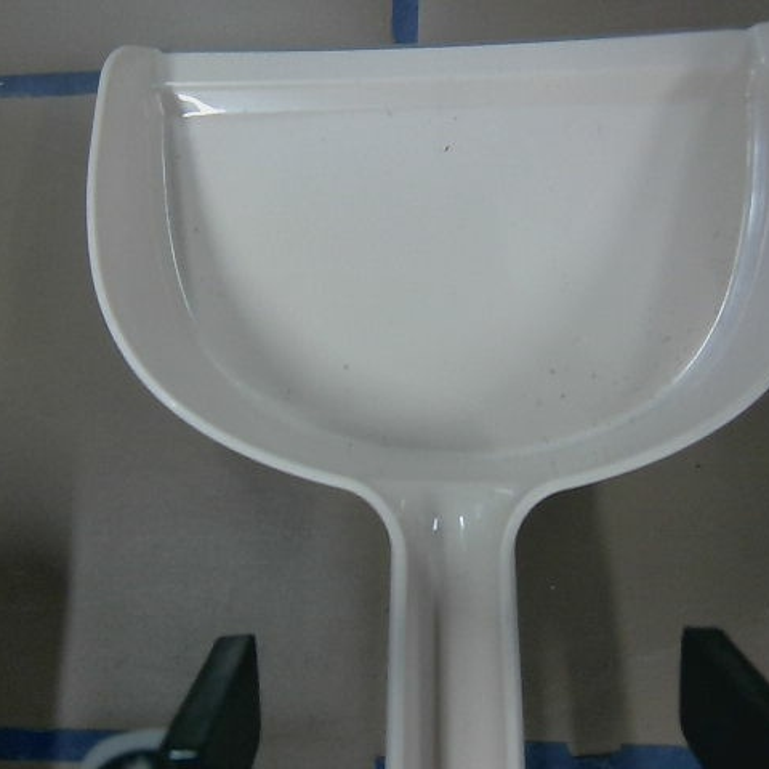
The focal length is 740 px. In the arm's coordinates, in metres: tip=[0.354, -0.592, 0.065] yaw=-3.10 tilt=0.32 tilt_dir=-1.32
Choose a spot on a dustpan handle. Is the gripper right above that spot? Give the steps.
Dustpan handle: at (446, 641)
Where the gripper would land: (465, 638)
Error right in the picture ≈ -0.005 m
Error up in the picture ≈ 0.000 m
Picture right, in the arm's axes = (cos(yaw), sin(yaw)) = (cos(-3.10), sin(-3.10)) = (-0.999, -0.042)
Picture up, in the arm's axes = (-sin(yaw), cos(yaw)) = (0.042, -0.999)
Move = error right × picture right + error up × picture up = -0.005 × (-0.999, -0.042) + 0.000 × (0.042, -0.999) = (0.005, 0.000) m
Goal = tip + move = (0.354, -0.592) + (0.005, 0.000) = (0.359, -0.592) m
Length of the move = √(0.005² + 0.000²) = 0.005 m
Lined up (within 0.02 m)? 0.005 < 0.02, so yes
